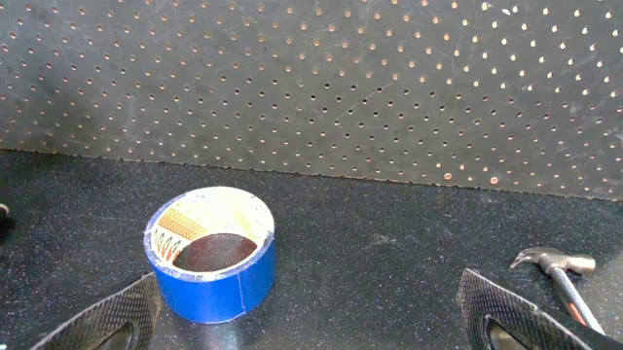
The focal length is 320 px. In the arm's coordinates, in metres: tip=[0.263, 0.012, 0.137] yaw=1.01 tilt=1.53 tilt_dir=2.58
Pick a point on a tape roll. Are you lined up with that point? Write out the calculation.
Tape roll: at (211, 255)
Spot straight below the gripper: below the picture
Error right in the picture ~ -0.085 m
Error up in the picture ~ 0.109 m
Picture right, in the arm's axes = (cos(yaw), sin(yaw)) = (cos(1.01), sin(1.01)) = (0.532, 0.847)
Picture up, in the arm's axes = (-sin(yaw), cos(yaw)) = (-0.847, 0.532)
Move = error right * picture right + error up * picture up = -0.085 * (0.532, 0.847) + 0.109 * (-0.847, 0.532) = (-0.138, -0.014) m
Goal = tip + move = (0.263, 0.012) + (-0.138, -0.014) = (0.125, -0.002) m
Length of the move = sqrt((-0.138)**2 + (-0.014)**2) = 0.139 m
Lined up (within 0.02 m)? 0.139 >= 0.02, so no
